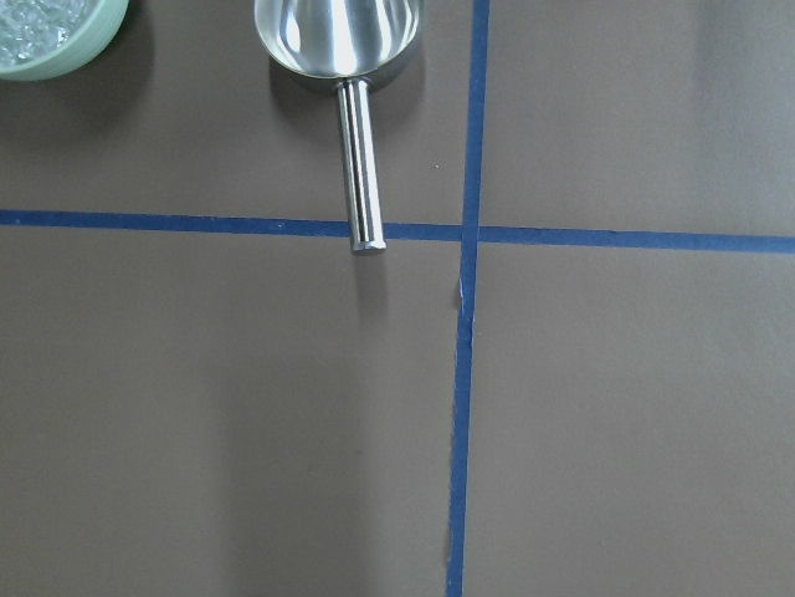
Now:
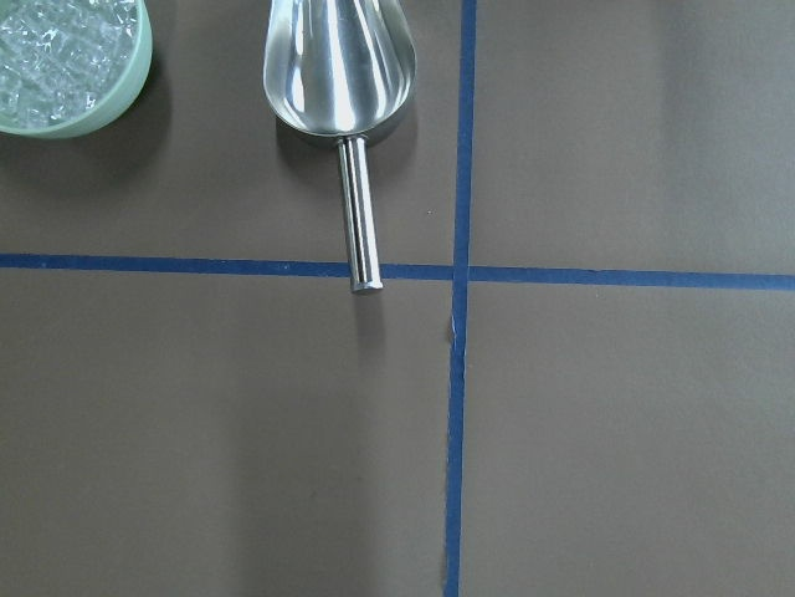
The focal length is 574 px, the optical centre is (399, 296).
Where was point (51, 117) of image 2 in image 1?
[19, 55]
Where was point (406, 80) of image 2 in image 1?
[414, 17]
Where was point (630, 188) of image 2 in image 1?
[657, 141]
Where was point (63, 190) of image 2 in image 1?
[37, 139]
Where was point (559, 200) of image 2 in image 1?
[579, 154]
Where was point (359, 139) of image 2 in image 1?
[361, 83]
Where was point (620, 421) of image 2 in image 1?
[638, 393]
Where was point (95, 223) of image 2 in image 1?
[72, 175]
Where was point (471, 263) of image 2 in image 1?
[481, 222]
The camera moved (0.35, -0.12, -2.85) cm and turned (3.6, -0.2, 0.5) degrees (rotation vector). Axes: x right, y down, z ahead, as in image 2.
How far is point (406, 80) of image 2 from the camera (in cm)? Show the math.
Same point in image 1: (414, 17)
Lens distortion: small
Without the rotation = (414, 17) rotated by (-3.6, 0.2, -0.5) degrees = (413, 60)
Disparity in y = 60 - 80 = -20 px
Pixels from centre = 60 - 296 = -236 px
Depth = (focal length · move down - pixels from centre · move ahead) / disparity = (574 · (-0.12) - (-236) · (-2.85)) / (-20) = (-68.88 - 672.6) / (-20) = -741.48 / (-20) = 37.1 cm
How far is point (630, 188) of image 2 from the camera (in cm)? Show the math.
Same point in image 1: (657, 141)
Lens distortion: small
Without the rotation = (657, 141) rotated by (-3.6, 0.2, -0.5) degrees = (654, 177)
Disparity in x = 654 - 630 = 24 px
Pixels from centre = 654 - 399 = 255 px
Depth = (focal length · move right - pixels from centre · move ahead) / disparity = (574 · 0.35 - 255 · (-2.85)) / 24 = (200.9 - (-726.75)) / 24 = 927.65 / 24 = 38.7 cm
